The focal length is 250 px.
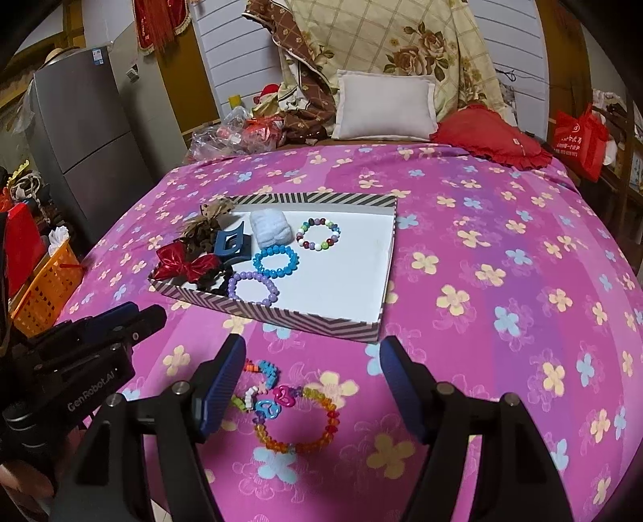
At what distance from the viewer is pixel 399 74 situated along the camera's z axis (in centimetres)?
73.2

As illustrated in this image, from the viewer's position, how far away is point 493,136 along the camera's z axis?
484 millimetres

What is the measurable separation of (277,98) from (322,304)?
1041 mm

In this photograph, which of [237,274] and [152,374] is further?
[237,274]

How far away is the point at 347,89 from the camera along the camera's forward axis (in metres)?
0.810

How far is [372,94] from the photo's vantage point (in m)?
0.758

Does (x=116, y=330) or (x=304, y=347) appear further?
(x=304, y=347)

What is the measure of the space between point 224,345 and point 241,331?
0.551 ft

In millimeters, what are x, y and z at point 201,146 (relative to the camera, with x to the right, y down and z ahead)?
(-444, -525, 834)

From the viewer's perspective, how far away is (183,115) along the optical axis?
1.133 m

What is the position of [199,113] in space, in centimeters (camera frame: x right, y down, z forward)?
(-65.6, -95.7, 112.1)

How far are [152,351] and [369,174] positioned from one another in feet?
1.678

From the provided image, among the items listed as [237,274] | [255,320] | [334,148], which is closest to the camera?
[255,320]

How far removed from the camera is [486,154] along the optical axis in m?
0.485

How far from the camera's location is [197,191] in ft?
2.084

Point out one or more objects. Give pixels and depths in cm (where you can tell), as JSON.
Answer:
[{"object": "blue bead bracelet", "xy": [276, 261]}, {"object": "orange-rainbow bead bracelet", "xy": [299, 422]}, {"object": "orange basket", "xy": [46, 293]}, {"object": "pale blue scrunchie", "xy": [270, 229], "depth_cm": 34.1}, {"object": "striped shallow box", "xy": [281, 317], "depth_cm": 24.0}, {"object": "small colourful bracelet", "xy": [257, 382]}]

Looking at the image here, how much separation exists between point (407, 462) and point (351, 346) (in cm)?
12.4

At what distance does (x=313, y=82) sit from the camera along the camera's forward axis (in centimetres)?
78.6
